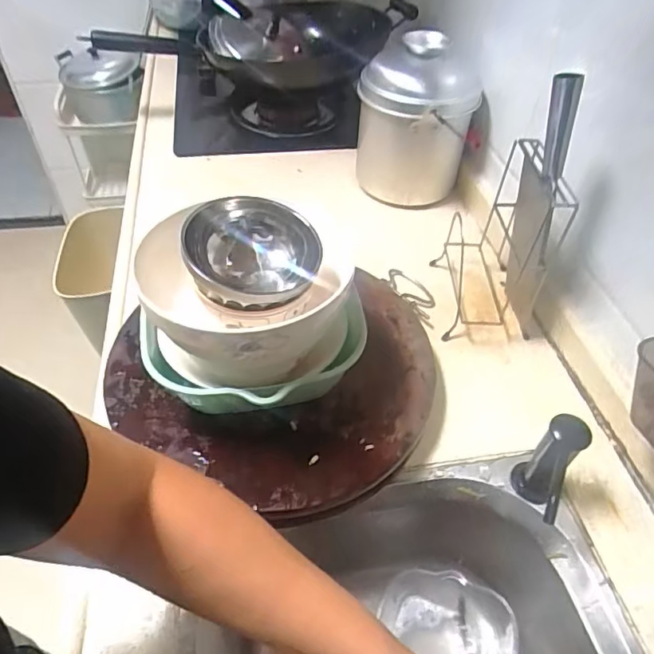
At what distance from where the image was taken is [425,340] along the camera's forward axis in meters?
0.635

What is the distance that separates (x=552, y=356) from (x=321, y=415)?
345mm

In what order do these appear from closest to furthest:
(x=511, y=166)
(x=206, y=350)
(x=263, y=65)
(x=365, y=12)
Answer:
(x=206, y=350) → (x=511, y=166) → (x=263, y=65) → (x=365, y=12)

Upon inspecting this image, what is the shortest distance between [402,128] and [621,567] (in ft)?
2.162

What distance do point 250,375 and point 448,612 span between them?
39.9cm

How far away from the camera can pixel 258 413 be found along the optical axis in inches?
21.01

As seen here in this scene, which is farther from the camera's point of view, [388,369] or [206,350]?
[388,369]

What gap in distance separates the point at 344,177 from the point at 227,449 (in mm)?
632

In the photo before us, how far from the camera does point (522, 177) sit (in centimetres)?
68.8

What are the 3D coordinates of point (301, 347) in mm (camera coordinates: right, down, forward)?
(-24, 19, 468)

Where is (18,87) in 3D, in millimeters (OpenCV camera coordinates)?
(-1045, -813, 1742)

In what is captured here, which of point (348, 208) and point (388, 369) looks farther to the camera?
point (348, 208)

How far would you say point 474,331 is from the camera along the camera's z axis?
0.699 meters

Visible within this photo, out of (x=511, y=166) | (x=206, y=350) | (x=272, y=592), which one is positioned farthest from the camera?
(x=511, y=166)

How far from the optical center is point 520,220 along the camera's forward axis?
0.738 m

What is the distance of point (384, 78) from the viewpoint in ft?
2.654

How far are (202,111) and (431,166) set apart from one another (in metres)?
0.886

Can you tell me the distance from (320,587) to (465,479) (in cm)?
26.7

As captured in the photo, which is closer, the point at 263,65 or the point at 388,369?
the point at 388,369

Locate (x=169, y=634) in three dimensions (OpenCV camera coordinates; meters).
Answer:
(-0.135, 0.263, 0.439)

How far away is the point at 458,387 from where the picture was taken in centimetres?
70.1

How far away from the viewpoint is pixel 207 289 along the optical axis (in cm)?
43.4

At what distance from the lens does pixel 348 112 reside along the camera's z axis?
115.0 centimetres
